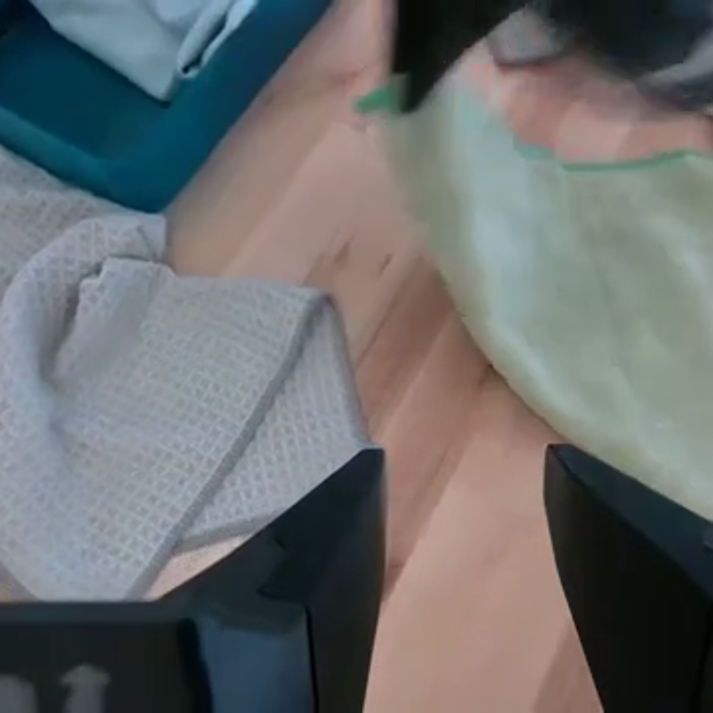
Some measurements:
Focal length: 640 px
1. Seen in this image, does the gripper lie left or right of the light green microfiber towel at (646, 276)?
left
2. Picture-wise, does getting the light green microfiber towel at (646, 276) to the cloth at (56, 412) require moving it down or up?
down
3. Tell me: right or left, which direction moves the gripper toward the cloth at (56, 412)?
left
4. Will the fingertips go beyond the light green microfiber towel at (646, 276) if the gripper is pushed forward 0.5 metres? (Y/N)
Y
